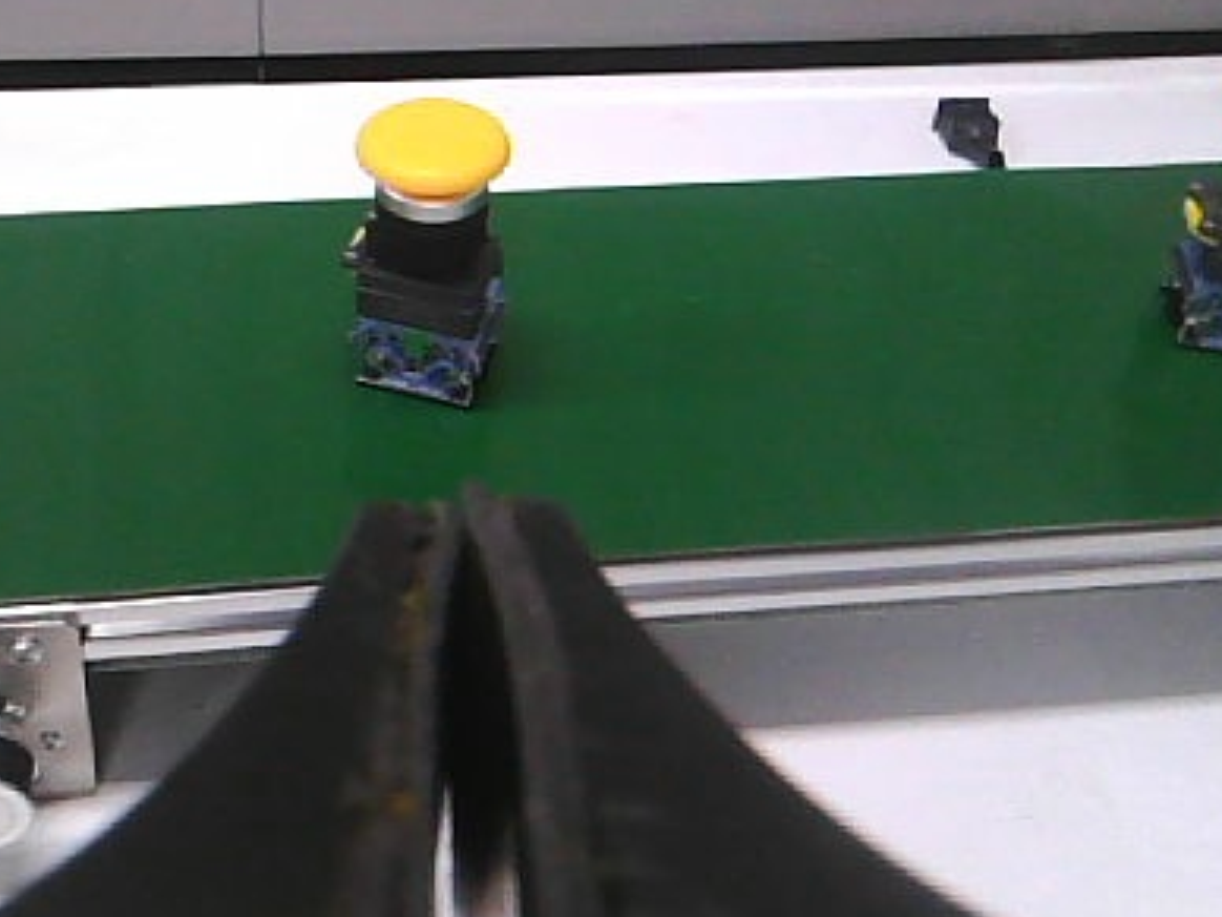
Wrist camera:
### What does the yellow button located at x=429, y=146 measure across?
37 mm

